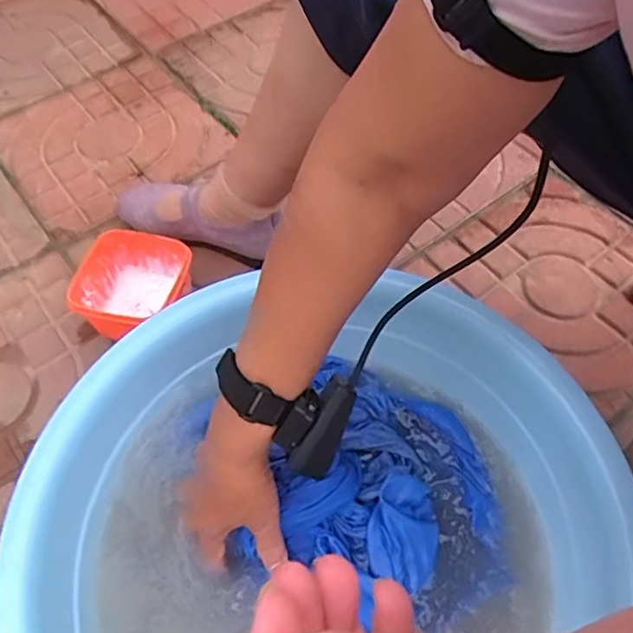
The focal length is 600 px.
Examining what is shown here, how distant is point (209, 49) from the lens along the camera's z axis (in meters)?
0.963

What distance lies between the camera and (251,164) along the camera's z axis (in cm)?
56.5

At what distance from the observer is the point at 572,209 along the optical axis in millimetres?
772

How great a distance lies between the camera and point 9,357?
26.75 inches

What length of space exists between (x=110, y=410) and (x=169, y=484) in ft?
0.254

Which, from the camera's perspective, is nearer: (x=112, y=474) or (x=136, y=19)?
(x=112, y=474)

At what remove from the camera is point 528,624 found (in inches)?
17.90

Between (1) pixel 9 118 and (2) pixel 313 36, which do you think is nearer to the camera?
(2) pixel 313 36

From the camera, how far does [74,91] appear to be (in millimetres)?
927

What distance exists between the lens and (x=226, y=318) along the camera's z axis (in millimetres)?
541

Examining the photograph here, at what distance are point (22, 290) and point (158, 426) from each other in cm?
31.6

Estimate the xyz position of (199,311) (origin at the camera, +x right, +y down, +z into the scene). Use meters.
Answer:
(-0.102, -0.005, 0.529)

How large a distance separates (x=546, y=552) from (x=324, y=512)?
18.1 cm

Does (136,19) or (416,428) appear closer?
(416,428)

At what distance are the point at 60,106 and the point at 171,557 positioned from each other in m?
0.716

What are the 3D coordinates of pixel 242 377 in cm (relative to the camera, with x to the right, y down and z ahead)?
(-4.7, 3.9, 39.1)

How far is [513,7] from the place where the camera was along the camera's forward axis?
0.714 feet

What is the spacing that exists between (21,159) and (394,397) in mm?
650

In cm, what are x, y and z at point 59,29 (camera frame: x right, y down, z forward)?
(-42.1, -47.1, 98.9)

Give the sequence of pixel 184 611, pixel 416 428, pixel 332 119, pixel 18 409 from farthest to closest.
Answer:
1. pixel 18 409
2. pixel 416 428
3. pixel 184 611
4. pixel 332 119

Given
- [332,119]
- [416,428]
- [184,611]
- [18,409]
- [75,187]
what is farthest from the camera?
[75,187]

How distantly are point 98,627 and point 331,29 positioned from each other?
471mm

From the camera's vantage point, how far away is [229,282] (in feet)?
1.755
